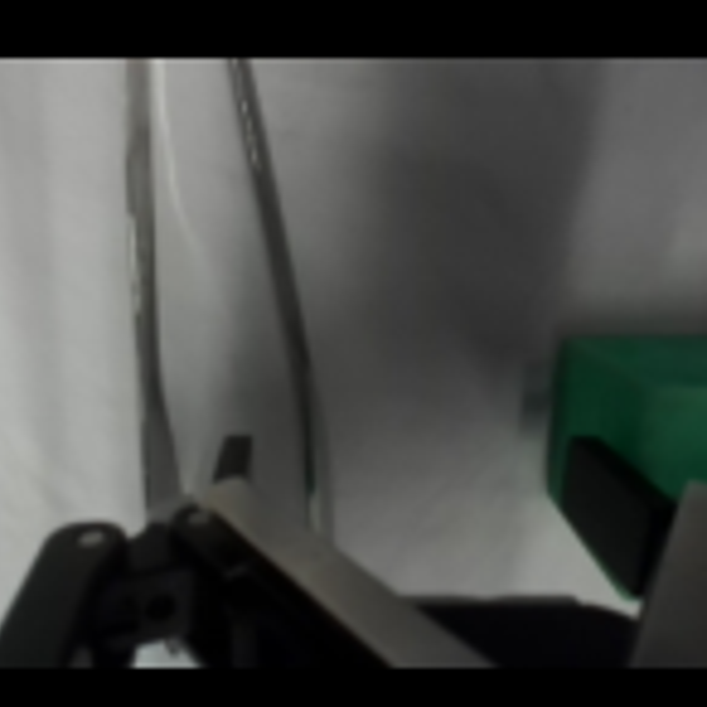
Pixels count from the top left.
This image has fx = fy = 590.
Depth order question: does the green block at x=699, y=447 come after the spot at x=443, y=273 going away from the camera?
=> no
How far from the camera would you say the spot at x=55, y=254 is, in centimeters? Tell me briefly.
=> Close to 17.7cm.
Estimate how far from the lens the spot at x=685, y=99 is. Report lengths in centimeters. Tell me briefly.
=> Close to 17.2cm.
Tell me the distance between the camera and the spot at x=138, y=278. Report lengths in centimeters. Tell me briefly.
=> It's about 17.9cm away.
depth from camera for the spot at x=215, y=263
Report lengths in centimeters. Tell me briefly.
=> Somewhere near 17.8cm.
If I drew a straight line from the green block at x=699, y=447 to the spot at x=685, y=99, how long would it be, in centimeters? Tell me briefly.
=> I get 10.0cm.
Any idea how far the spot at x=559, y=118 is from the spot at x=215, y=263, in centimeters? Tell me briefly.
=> Straight line: 10.6cm.
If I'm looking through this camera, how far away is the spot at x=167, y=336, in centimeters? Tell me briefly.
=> 18.3cm, roughly.
